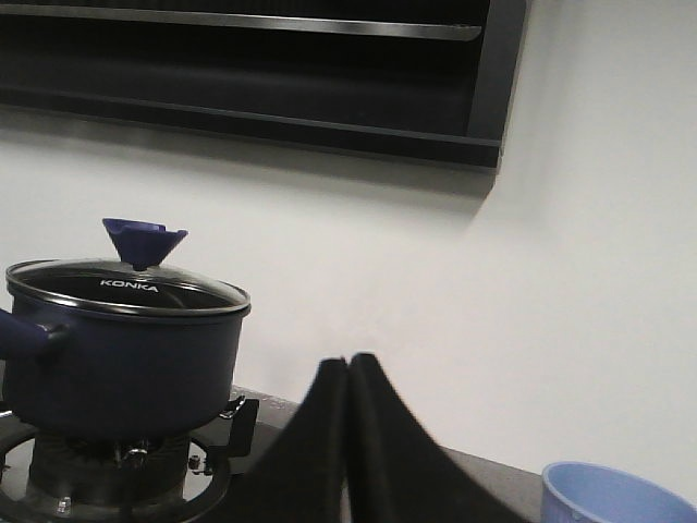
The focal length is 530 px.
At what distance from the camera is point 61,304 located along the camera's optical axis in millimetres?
332

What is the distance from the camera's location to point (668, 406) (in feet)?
1.711

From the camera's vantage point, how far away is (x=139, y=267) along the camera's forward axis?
404 millimetres

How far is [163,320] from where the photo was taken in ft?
1.119

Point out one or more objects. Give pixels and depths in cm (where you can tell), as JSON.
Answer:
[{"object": "glass lid", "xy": [126, 287]}, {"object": "blue cone knob", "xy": [145, 240], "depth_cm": 39.2}, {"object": "pale blue cup", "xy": [614, 495], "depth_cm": 30.9}, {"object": "range hood", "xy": [261, 75], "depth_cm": 62.9}, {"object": "pot", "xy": [120, 365], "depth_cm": 33.7}]

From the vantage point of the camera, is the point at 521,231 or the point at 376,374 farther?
the point at 521,231

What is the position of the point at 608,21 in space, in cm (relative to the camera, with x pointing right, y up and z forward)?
(26.3, 22.8, 54.2)

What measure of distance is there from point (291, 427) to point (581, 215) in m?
0.536

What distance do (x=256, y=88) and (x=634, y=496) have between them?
53.1cm

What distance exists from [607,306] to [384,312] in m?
0.228

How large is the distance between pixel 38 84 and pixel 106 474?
61.5cm

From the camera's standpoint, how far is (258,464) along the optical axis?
2.67 inches

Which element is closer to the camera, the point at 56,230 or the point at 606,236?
the point at 606,236

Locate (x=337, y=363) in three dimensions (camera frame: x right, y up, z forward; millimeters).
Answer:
(-2, -23, 110)

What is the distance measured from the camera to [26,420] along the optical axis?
1.141 ft

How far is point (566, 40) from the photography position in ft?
1.818

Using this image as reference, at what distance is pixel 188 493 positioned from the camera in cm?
38.9

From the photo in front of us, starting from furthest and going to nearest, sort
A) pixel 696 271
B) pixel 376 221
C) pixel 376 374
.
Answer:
pixel 376 221, pixel 696 271, pixel 376 374
